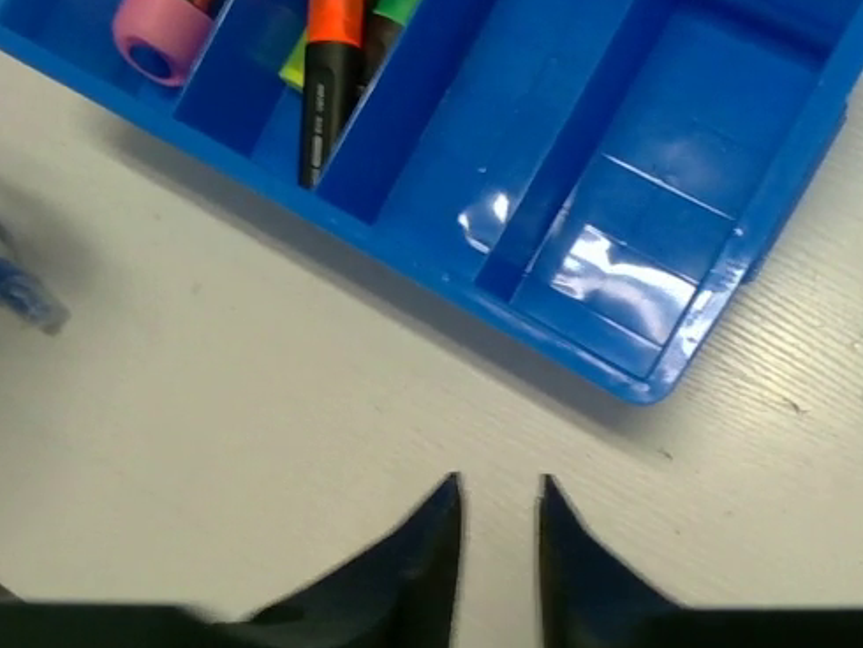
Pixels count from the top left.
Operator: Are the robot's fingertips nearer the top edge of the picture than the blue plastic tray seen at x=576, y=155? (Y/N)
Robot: N
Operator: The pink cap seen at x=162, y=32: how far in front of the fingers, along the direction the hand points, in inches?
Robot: 10.8 in
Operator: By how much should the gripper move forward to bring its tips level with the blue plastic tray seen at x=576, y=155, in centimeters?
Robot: 20.7 cm
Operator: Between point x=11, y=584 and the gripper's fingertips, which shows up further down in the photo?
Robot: Point x=11, y=584
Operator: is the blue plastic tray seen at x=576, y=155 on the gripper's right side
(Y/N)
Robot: Y
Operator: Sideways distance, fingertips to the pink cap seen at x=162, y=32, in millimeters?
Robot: Left by 175 mm
